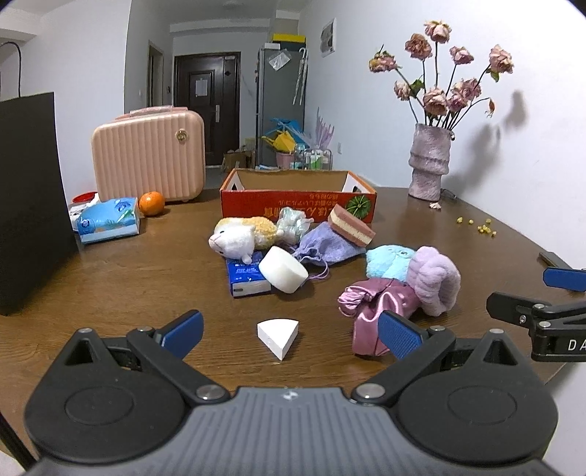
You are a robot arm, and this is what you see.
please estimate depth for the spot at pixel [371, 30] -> 128.5 centimeters
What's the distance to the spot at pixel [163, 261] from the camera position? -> 41.7 centimeters
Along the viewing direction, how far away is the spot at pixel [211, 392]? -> 5.9 centimeters
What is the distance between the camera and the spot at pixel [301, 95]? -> 289.9 centimeters
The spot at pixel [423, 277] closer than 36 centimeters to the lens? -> yes
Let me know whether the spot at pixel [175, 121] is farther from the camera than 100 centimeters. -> no
